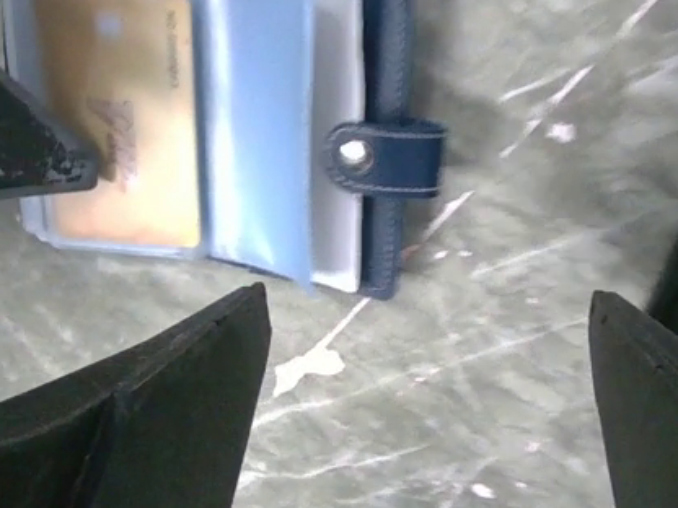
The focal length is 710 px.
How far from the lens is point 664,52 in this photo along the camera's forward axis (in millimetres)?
207

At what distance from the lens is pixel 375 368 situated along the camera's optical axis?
27.4 cm

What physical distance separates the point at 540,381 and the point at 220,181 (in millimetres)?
134

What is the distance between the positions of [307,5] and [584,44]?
0.09 m

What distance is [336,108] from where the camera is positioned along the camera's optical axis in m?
0.22

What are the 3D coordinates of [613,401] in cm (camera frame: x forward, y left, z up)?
(12.3, -4.9, -2.7)

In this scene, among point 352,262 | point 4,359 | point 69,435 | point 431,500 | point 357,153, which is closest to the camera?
point 69,435

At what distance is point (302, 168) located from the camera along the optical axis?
23.0 cm

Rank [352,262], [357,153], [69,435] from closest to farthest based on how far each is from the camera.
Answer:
[69,435] → [357,153] → [352,262]

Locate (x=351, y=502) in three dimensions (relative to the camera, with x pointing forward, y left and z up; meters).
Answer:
(0.297, -0.006, -0.101)

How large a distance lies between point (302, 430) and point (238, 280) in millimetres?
66

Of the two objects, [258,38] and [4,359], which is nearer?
[258,38]

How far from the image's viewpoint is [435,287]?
256 mm

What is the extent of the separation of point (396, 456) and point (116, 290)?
13.1cm

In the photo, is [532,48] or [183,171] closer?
[532,48]

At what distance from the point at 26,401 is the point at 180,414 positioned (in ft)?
0.07

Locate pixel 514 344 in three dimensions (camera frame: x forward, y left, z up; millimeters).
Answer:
(253, -64, -33)

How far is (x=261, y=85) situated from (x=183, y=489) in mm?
149

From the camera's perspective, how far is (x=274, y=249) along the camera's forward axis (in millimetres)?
250

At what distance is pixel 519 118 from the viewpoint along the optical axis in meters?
0.23

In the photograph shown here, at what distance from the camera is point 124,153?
25.6cm

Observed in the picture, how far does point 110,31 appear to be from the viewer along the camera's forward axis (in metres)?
0.24

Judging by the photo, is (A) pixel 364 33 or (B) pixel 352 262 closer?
(A) pixel 364 33
